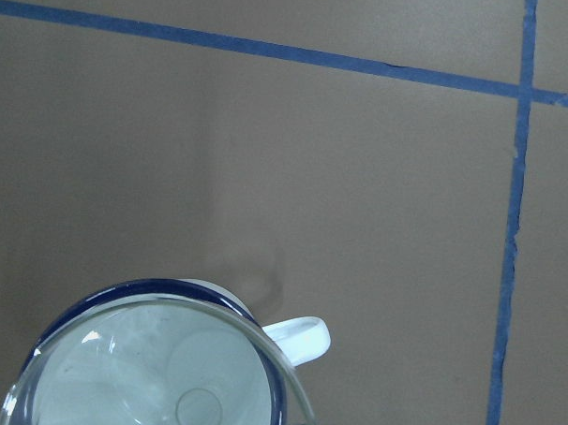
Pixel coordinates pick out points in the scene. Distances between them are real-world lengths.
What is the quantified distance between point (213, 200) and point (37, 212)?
4.35 inches

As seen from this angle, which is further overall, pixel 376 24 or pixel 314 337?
pixel 376 24

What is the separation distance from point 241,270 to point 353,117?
5.02 inches

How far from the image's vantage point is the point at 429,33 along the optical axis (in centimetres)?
30.6

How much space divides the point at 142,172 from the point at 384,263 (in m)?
0.170

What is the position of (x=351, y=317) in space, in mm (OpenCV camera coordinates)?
(45, 70, 287)

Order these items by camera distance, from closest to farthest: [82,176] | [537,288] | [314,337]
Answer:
[314,337] < [82,176] < [537,288]

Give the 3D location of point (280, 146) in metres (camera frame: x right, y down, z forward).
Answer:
(-0.002, -0.044, 0.291)

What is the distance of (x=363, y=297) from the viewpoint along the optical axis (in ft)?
0.946

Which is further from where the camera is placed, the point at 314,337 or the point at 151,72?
the point at 151,72

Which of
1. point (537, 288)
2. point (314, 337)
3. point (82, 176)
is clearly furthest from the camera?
point (537, 288)

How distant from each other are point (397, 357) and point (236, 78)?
0.214m

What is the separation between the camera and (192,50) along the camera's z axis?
29.1 cm

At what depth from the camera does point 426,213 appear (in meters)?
0.296

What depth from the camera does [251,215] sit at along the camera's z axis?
11.25 inches

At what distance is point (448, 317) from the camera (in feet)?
0.959

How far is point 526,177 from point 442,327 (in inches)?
4.72

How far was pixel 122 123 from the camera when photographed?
0.929ft

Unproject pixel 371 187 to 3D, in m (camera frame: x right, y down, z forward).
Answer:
(0.059, -0.017, 0.294)

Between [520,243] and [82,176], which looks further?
[520,243]

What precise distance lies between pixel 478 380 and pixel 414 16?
0.254 meters

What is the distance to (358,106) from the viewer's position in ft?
0.977

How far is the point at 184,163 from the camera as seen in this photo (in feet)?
0.934
